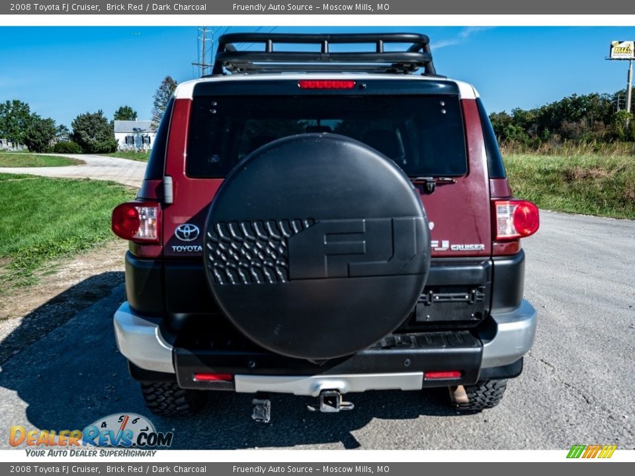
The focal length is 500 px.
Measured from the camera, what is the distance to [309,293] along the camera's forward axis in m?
2.11

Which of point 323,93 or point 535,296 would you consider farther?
point 535,296

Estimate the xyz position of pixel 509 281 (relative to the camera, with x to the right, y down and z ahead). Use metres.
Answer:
(0.96, 0.22, 2.52)

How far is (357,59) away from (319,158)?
6.27ft

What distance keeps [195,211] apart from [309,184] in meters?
0.67

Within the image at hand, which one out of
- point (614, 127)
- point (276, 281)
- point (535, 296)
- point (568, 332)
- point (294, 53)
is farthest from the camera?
point (614, 127)

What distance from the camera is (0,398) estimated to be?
3338 millimetres

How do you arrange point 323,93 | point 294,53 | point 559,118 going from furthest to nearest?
point 559,118
point 294,53
point 323,93

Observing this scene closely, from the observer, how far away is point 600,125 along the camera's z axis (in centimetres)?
3931

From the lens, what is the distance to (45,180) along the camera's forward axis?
25219mm

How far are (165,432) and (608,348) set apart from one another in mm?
3450

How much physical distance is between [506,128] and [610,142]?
2131 cm

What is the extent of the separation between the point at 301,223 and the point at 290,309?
1.21ft

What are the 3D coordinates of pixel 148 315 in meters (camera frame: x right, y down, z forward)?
(-0.85, 0.39, 2.53)

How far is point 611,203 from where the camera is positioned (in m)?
13.6

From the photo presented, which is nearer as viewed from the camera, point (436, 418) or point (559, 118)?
point (436, 418)

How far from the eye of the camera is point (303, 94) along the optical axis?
2.58 metres

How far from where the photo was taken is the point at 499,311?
2516mm

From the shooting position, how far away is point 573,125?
136 ft

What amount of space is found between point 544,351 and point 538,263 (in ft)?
11.8

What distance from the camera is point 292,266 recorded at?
2.08m

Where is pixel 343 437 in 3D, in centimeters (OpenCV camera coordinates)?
(15, 113, 285)
